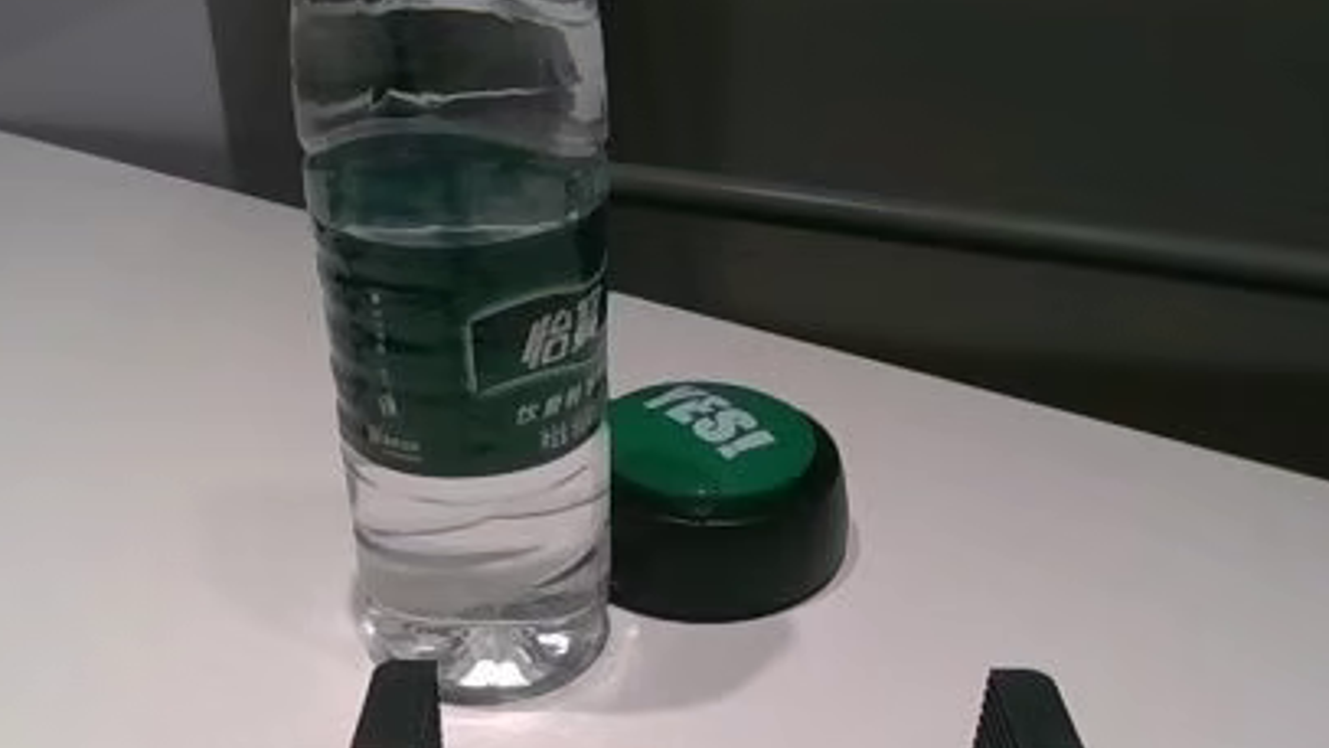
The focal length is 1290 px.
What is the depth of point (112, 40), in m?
0.649
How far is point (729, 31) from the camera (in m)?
0.919
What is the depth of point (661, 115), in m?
0.980
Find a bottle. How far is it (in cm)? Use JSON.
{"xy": [445, 24], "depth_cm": 23.4}
